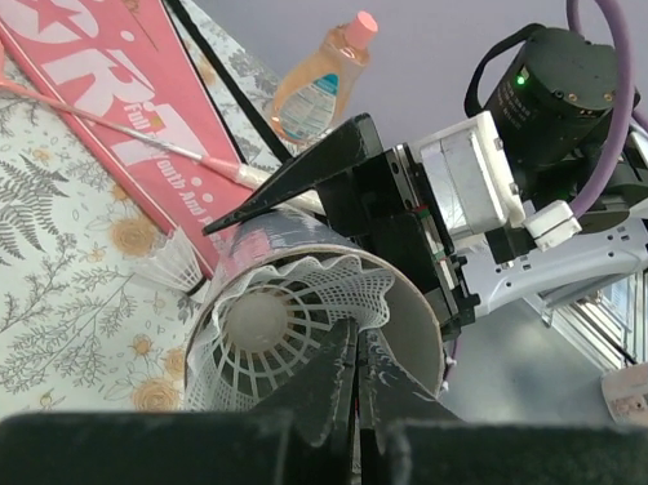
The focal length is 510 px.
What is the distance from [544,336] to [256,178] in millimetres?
553

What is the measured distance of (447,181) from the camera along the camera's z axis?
20.0cm

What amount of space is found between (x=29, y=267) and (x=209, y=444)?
51.1cm

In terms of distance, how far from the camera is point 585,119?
0.25m

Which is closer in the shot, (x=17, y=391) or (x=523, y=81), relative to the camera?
(x=523, y=81)

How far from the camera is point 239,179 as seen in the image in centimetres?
62.1

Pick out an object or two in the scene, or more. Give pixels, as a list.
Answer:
- white feather shuttlecock (270, 332)

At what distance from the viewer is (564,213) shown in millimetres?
198

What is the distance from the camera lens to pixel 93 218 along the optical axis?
528mm

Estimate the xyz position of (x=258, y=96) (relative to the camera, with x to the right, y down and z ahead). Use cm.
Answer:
(-9.3, -21.2, 74.8)

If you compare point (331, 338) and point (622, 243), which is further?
point (622, 243)

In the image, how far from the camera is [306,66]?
652 mm

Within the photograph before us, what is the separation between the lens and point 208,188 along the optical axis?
601mm

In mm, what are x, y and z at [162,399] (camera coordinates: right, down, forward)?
(-150, 146, 473)

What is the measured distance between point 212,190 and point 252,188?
0.05 meters

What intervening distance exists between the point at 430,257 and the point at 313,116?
0.48m

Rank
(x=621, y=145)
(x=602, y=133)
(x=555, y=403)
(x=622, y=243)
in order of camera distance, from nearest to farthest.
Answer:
(x=621, y=145) → (x=602, y=133) → (x=622, y=243) → (x=555, y=403)

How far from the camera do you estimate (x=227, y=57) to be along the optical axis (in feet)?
2.47
